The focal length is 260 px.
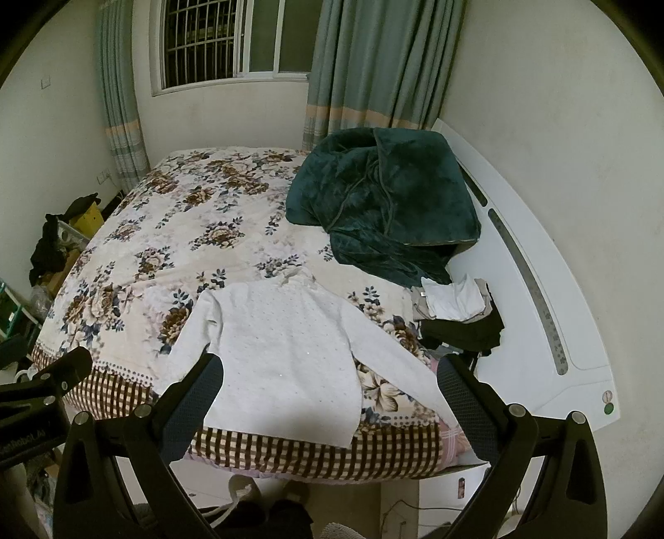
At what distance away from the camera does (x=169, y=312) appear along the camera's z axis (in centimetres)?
73.5

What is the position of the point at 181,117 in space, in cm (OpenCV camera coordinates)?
(-114.5, -128.7, 144.3)

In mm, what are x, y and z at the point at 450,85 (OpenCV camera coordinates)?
(769, -1249, 1121)

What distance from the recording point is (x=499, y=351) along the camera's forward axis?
2.151ft

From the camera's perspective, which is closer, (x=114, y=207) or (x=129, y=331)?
(x=129, y=331)

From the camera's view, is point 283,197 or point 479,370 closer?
point 479,370

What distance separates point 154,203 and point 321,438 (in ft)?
4.267

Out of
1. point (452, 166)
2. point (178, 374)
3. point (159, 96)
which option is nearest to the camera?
point (178, 374)

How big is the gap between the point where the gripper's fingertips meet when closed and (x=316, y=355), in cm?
60.0

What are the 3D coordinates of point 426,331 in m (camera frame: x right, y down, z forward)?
(0.309, 0.156, 0.760)

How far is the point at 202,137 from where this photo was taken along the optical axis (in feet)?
5.222

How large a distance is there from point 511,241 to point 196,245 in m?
1.161

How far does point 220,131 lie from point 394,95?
126.5 cm

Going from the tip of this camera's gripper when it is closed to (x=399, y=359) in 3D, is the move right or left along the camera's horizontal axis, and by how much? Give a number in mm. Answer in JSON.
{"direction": "right", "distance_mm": 211}

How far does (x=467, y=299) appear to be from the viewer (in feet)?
2.478

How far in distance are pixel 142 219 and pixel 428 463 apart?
1506mm

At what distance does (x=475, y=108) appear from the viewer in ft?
2.964

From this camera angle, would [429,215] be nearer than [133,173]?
Yes

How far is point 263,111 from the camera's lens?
4.781ft

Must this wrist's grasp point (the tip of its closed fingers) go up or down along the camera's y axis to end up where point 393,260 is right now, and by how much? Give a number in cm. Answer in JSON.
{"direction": "up", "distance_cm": 11.8}

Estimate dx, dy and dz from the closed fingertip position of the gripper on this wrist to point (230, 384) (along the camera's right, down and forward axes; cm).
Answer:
(-26.6, 23.9, 49.2)

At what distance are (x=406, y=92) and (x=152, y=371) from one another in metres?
1.855

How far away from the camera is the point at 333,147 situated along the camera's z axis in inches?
43.44

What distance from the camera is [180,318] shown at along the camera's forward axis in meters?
0.731

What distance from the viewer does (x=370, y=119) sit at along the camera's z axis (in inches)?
56.26

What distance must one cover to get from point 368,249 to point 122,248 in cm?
107.9

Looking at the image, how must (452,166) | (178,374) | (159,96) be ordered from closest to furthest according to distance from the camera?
(178,374)
(452,166)
(159,96)
